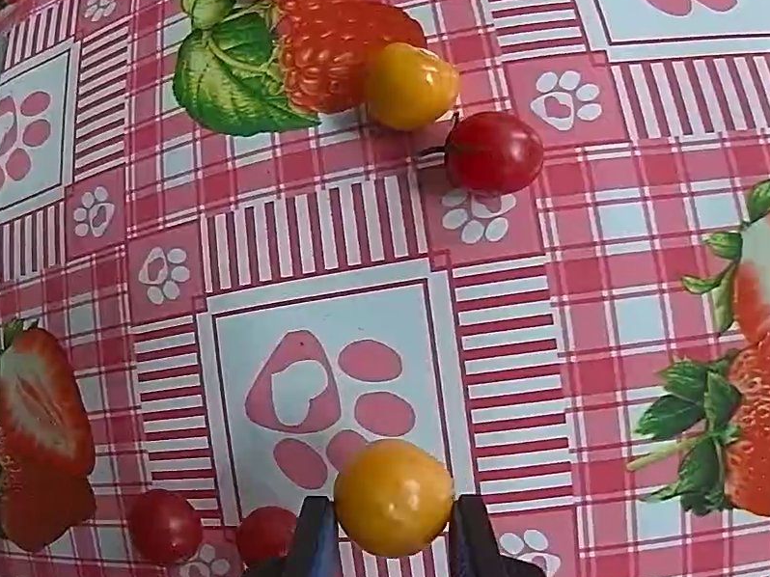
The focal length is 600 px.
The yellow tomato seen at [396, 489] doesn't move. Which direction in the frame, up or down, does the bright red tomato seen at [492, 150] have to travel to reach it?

down

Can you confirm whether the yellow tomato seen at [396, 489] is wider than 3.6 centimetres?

No

